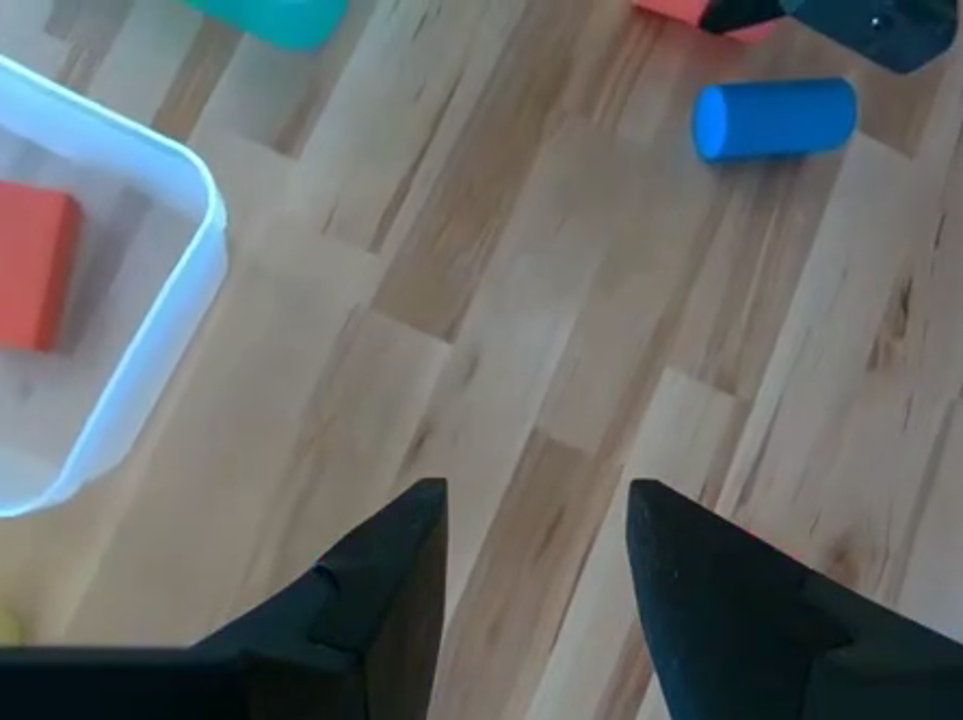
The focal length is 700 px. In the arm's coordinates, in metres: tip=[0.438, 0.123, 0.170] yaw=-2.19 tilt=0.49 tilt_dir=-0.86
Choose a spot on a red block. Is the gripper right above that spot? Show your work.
Red block: at (16, 262)
Where the gripper would land: (458, 496)
Offset right in the picture ≈ -0.165 m
Offset up in the picture ≈ 0.086 m
Picture right, in the arm's axes = (cos(yaw), sin(yaw)) = (cos(-2.19), sin(-2.19)) = (-0.580, -0.814)
Picture up, in the arm's axes = (-sin(yaw), cos(yaw)) = (0.814, -0.580)
Move = offset right × picture right + offset up × picture up = -0.165 × (-0.580, -0.814) + 0.086 × (0.814, -0.580) = (0.166, 0.084) m
Target = tip + move = (0.438, 0.123) + (0.166, 0.084) = (0.604, 0.207) m
Length of the move = √(0.166² + 0.084²) = 0.186 m
Lined up (within 0.02 m)? 0.186 ≥ 0.02, so no
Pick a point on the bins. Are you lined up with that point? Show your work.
Bins: at (31, 355)
Where the gripper would land: (458, 496)
Offset right in the picture ≈ -0.166 m
Offset up in the picture ≈ 0.055 m
Picture right, in the arm's axes = (cos(yaw), sin(yaw)) = (cos(-2.19), sin(-2.19)) = (-0.580, -0.814)
Picture up, in the arm's axes = (-sin(yaw), cos(yaw)) = (0.814, -0.580)
Move = offset right × picture right + offset up × picture up = -0.166 × (-0.580, -0.814) + 0.055 × (0.814, -0.580) = (0.141, 0.103) m
Target = tip + move = (0.438, 0.123) + (0.141, 0.103) = (0.579, 0.226) m
Length of the move = √(0.141² + 0.103²) = 0.175 m
Lined up (within 0.02 m)? 0.175 ≥ 0.02, so no
